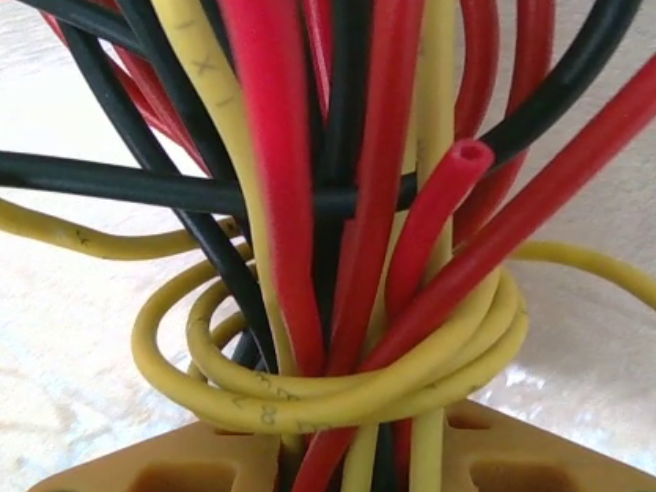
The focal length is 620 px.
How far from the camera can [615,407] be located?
0.105 meters

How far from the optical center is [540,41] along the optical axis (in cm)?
6.2

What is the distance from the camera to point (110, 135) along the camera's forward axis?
101 mm

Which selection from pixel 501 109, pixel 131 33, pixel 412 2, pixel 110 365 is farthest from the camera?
pixel 110 365

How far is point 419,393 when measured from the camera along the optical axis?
0.201 ft

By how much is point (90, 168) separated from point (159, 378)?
0.023 meters

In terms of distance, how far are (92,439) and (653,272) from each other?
0.114 meters

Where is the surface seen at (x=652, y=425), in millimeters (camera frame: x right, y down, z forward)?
(55, 30, 105)

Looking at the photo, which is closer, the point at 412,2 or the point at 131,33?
the point at 412,2

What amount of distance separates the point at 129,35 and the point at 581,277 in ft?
0.240

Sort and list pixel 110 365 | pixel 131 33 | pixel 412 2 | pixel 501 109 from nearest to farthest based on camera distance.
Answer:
pixel 412 2, pixel 131 33, pixel 501 109, pixel 110 365

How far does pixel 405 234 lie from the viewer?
0.056 m

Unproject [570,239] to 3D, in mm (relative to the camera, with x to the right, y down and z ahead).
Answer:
(37, -1, 93)

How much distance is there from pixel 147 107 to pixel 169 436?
0.042 m

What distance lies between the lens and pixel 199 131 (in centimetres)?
6.2

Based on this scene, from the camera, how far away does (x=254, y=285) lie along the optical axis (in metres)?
0.076

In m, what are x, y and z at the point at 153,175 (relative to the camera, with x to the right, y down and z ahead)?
(-0.018, -0.007, 0.063)

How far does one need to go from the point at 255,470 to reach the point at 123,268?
0.054 meters

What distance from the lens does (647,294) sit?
3.62 inches

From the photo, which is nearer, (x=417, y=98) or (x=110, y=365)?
(x=417, y=98)

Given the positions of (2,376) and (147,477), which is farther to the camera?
(2,376)

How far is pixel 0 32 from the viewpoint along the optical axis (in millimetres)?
97
